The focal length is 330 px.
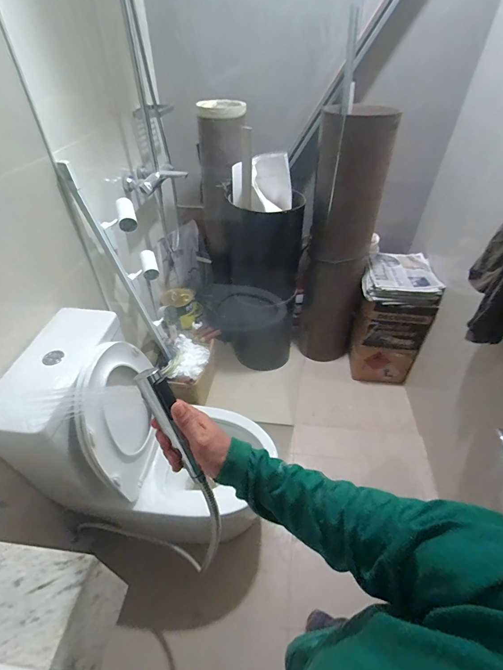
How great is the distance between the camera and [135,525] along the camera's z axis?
1007 millimetres

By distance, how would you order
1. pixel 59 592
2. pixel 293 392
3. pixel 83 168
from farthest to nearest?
1. pixel 293 392
2. pixel 83 168
3. pixel 59 592

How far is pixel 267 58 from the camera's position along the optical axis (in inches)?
62.39

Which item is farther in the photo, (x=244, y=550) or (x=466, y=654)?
(x=244, y=550)

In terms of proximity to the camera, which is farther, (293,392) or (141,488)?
(293,392)

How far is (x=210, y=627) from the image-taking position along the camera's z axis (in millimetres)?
1119

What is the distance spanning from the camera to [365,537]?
13.62 inches

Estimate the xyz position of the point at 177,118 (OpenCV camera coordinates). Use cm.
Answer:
(-36.1, -105.2, 158.3)

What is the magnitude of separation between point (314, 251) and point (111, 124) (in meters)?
1.01

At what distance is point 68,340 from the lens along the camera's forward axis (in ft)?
2.77

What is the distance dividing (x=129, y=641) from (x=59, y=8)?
1.96 m

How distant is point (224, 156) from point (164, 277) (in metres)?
0.70

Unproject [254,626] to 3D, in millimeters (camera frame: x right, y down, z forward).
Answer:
(10, 999, 1117)

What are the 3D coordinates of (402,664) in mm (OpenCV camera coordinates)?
(120, 261, 259)

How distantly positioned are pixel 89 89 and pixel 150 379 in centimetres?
123.6

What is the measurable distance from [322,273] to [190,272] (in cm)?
75.1

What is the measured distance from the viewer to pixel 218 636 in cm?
110.6

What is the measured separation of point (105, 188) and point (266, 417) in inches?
49.50

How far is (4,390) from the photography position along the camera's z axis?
28.77 inches

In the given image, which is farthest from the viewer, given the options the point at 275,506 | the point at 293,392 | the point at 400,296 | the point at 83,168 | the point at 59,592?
the point at 293,392

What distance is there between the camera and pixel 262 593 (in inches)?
45.79

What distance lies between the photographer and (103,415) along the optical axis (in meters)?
0.81
